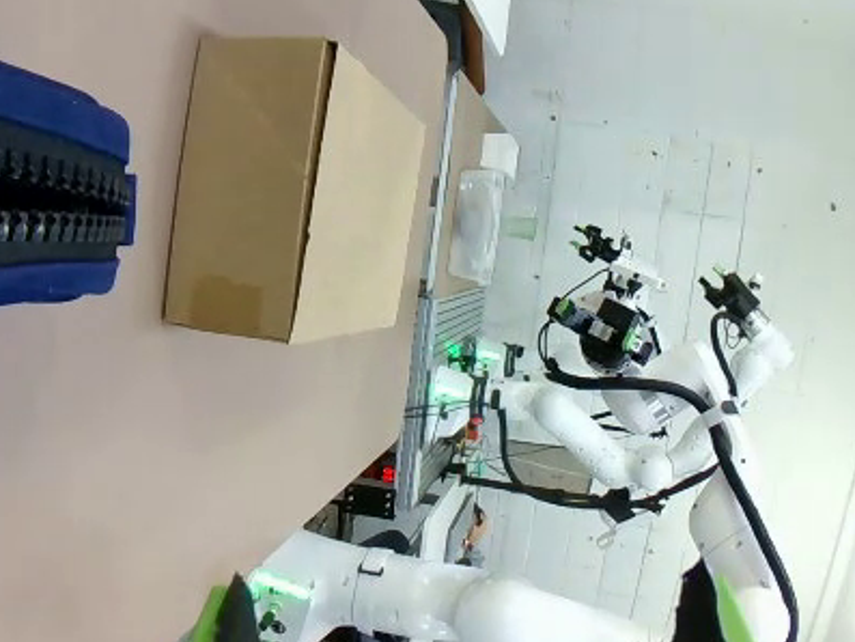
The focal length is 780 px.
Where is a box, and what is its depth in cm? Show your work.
Location: (300, 166)
Edges: (277, 338), (318, 39)
Size in the image = sqrt((318 - 277)**2 + (338 - 39)**2) = 302 px
True size ~ 17.6 cm
Depth = focal length * true size / size in the image = 780 * 17.6 / 302 = 45.5 cm
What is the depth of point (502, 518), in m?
3.767
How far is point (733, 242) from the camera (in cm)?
326.4
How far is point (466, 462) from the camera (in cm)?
262.5
